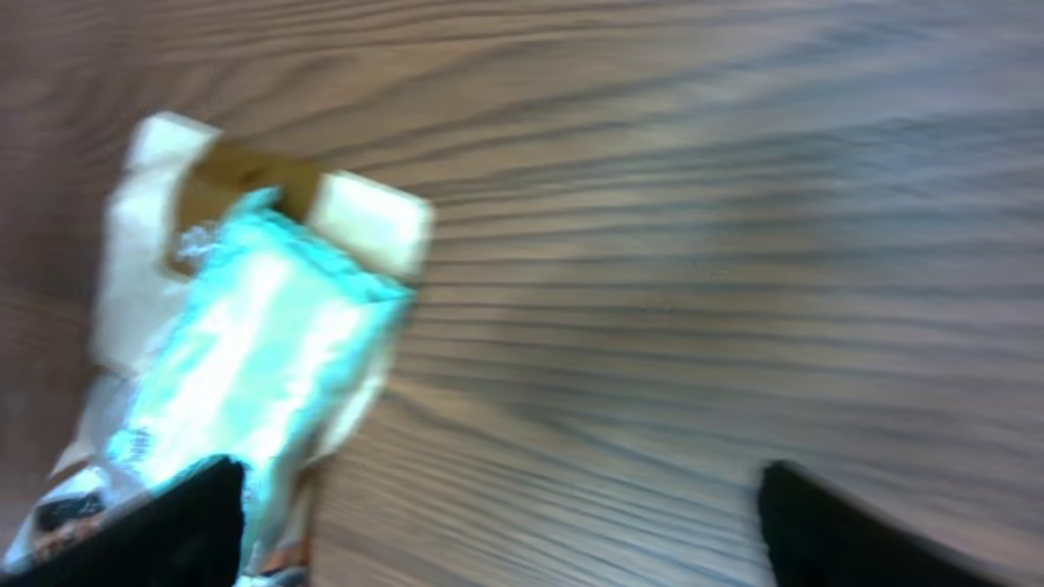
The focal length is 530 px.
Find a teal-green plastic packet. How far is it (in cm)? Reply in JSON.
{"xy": [284, 320], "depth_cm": 17.7}
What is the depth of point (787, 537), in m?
0.081
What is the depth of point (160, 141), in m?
0.242
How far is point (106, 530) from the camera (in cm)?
6.6
